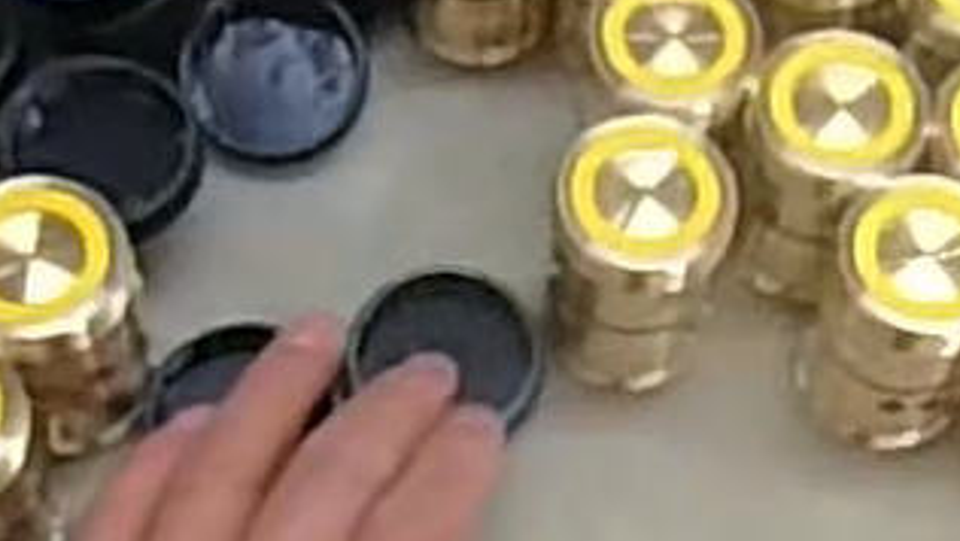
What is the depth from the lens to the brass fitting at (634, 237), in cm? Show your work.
Edge pixels: (644, 114), (644, 393)
Actual span parallel to the image plane: about 6.2 cm
Span in the image = 393 - 114 = 279 px
Focal length: about 2170 px
Depth = focal length * actual span / span in the image = 2170 * 6.2 / 279 = 48.2 cm
